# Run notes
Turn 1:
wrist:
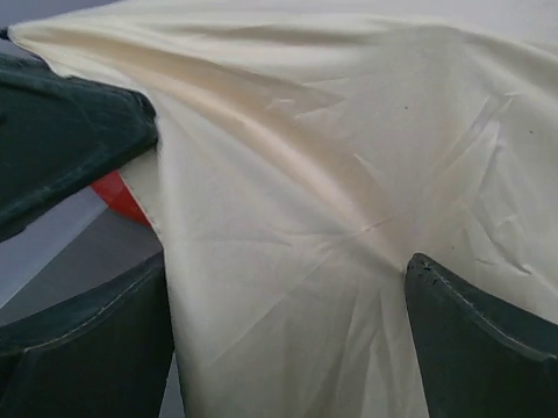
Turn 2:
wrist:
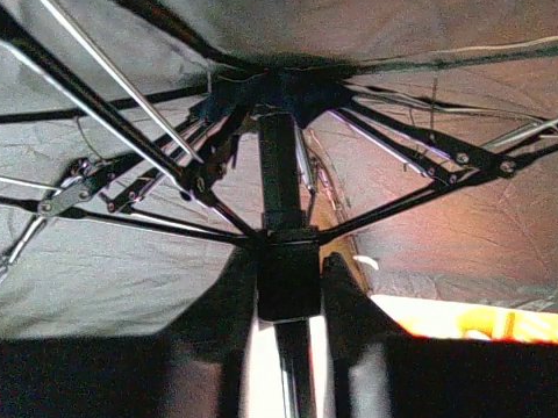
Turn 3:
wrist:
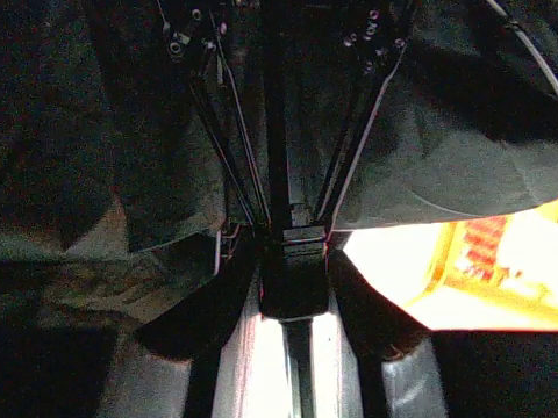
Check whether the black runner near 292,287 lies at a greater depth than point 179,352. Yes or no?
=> yes
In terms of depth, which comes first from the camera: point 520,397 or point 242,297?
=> point 520,397
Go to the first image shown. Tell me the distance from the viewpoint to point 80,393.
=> 8.2 cm
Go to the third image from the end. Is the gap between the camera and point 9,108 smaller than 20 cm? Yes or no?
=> yes
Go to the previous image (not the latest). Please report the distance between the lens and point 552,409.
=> 3.0 cm
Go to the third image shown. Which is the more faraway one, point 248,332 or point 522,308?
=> point 522,308
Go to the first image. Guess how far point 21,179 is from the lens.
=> 11.2 cm
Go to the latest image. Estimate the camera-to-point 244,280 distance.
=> 11.3 cm
